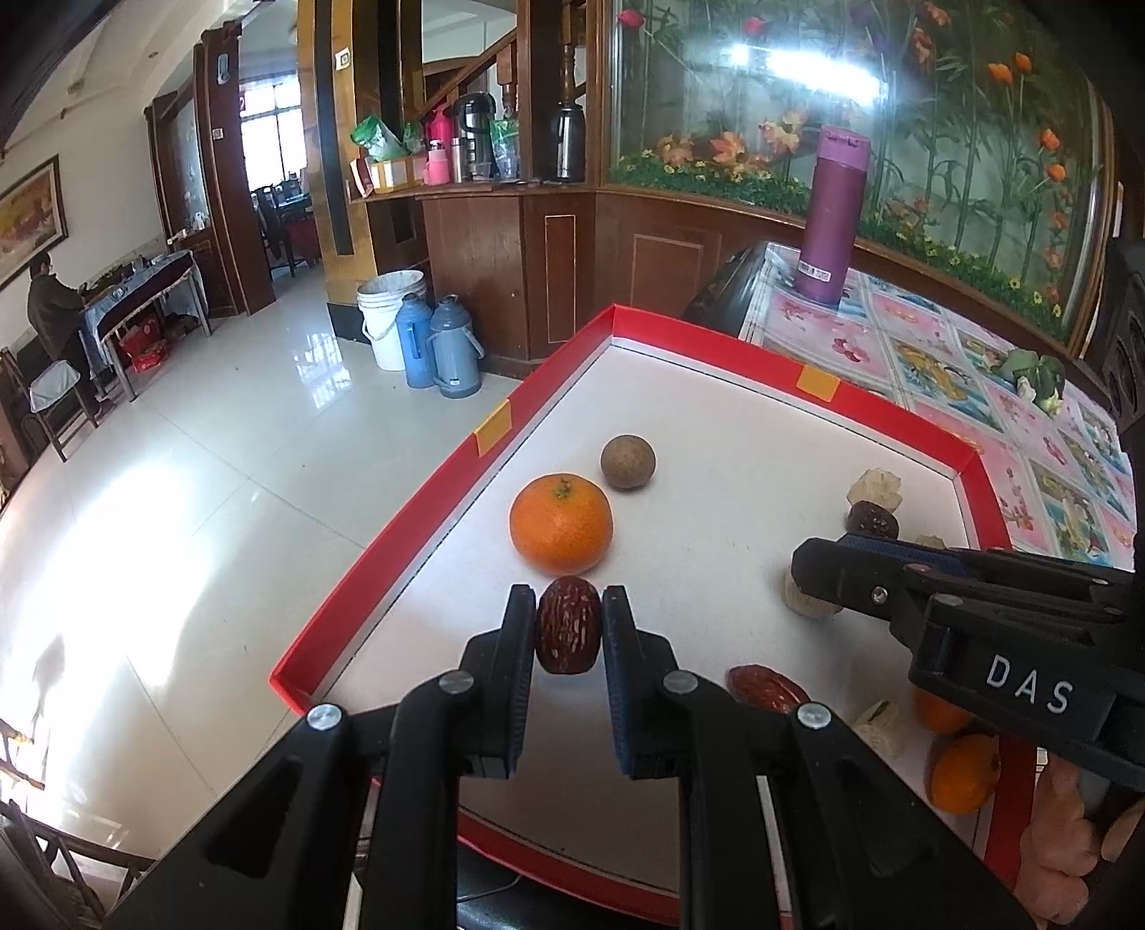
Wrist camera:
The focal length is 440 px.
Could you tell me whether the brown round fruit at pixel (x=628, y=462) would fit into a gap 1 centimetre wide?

no

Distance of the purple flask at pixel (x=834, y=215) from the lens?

around 35.0 centimetres

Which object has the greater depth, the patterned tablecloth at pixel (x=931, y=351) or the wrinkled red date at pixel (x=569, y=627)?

the patterned tablecloth

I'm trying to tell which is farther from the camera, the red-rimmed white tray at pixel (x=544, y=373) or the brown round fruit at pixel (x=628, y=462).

the red-rimmed white tray

